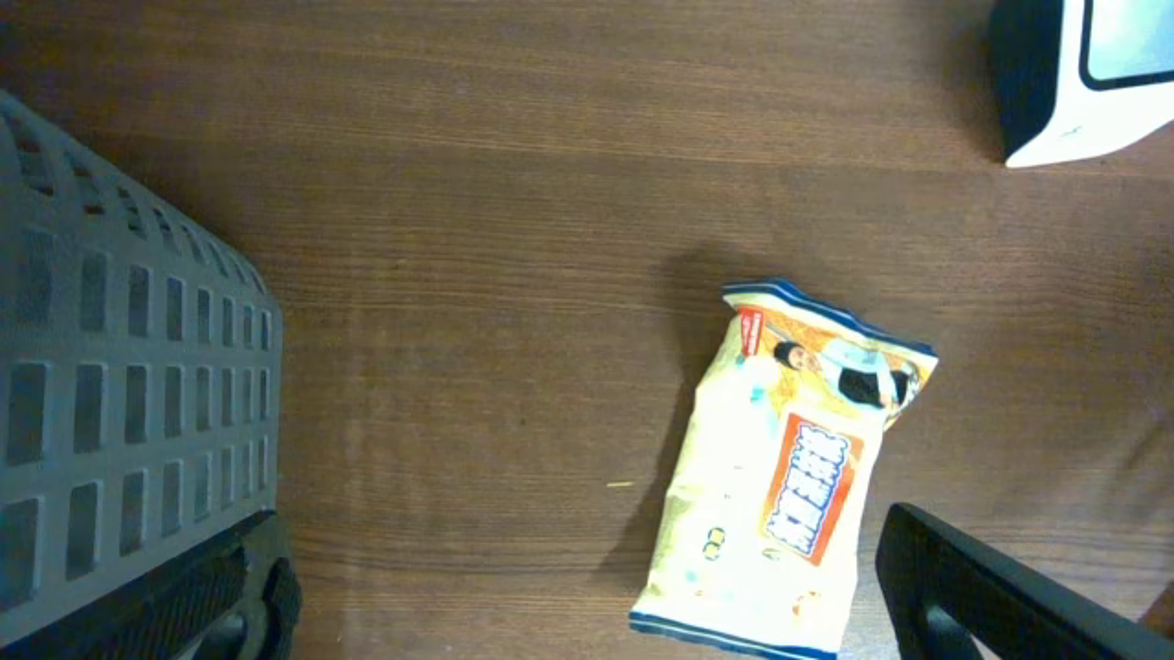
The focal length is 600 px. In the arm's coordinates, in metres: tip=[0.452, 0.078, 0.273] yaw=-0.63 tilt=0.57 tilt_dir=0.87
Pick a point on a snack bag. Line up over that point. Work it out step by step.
Snack bag: pixel (813, 378)
Where the gripper would land: (568, 435)
Offset right in the picture ≈ 0.138 m
Offset up in the picture ≈ 0.035 m
Picture right, in the arm's axes = (cos(yaw), sin(yaw)) = (cos(-0.63), sin(-0.63)) = (0.808, -0.589)
Picture up, in the arm's axes = (-sin(yaw), cos(yaw)) = (0.589, 0.808)
Move = offset right × picture right + offset up × picture up = 0.138 × (0.808, -0.589) + 0.035 × (0.589, 0.808) = (0.132, -0.053) m
New position = tip + move = (0.452, 0.078) + (0.132, -0.053) = (0.584, 0.025) m
Distance to move = √(0.132² + (-0.053)²) = 0.142 m
Lined up to begin with (within 0.02 m)? 0.142 ≥ 0.02, so no
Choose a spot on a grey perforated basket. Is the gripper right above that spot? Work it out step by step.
Grey perforated basket: pixel (140, 312)
Where the gripper would land: (568, 435)
Offset right in the picture ≈ -0.150 m
Offset up in the picture ≈ 0.051 m
Picture right, in the arm's axes = (cos(yaw), sin(yaw)) = (cos(-0.63), sin(-0.63)) = (0.808, -0.589)
Picture up, in the arm's axes = (-sin(yaw), cos(yaw)) = (0.589, 0.808)
Move = offset right × picture right + offset up × picture up = -0.150 × (0.808, -0.589) + 0.051 × (0.589, 0.808) = (-0.091, 0.130) m
New position = tip + move = (0.452, 0.078) + (-0.091, 0.130) = (0.361, 0.208) m
Distance to move = √((-0.091)² + 0.130²) = 0.159 m
Lined up (within 0.02 m)? 0.159 ≥ 0.02, so no
